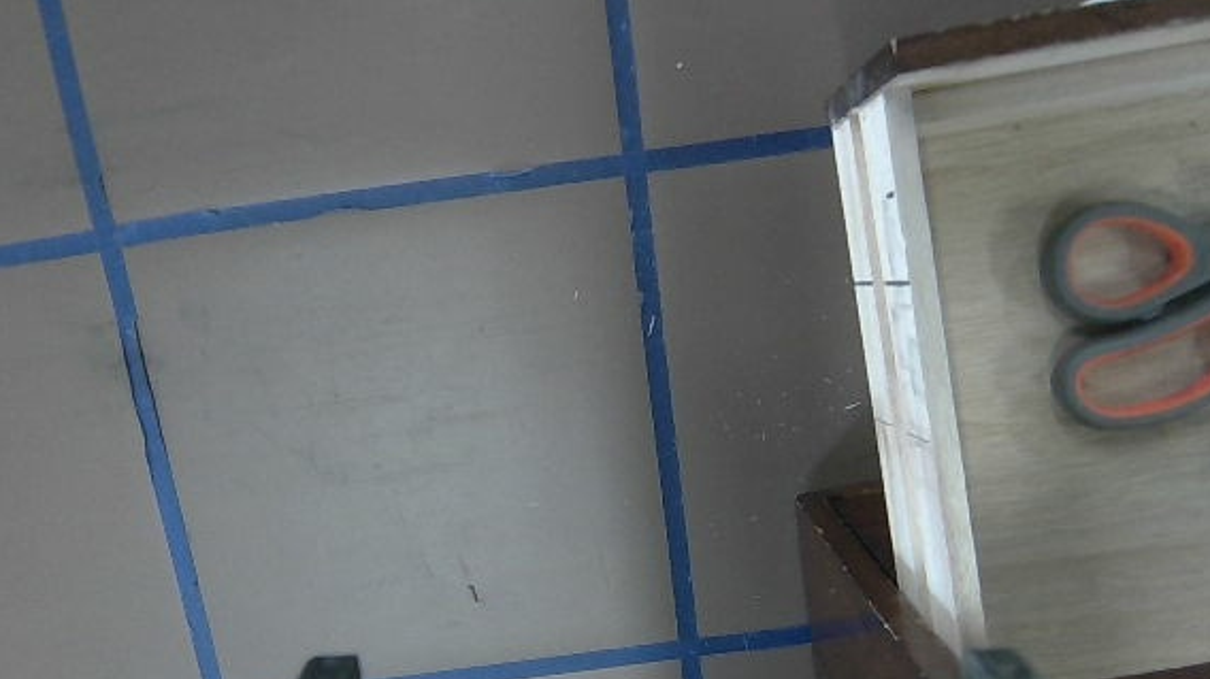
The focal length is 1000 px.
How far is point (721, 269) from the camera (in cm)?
44.8
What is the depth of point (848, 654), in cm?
40.1
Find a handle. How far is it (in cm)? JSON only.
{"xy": [1142, 375], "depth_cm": 34.0}
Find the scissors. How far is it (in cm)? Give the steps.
Location: (1149, 273)
Opposite edges: (1148, 207), (1148, 422)
Size in the image = 422 − 207 = 215 px
True size ≈ 7.2 cm
Distance = focal length × true size / size in the image = 1000 × 7.2 / 215 = 33.5 cm
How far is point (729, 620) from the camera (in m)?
0.485
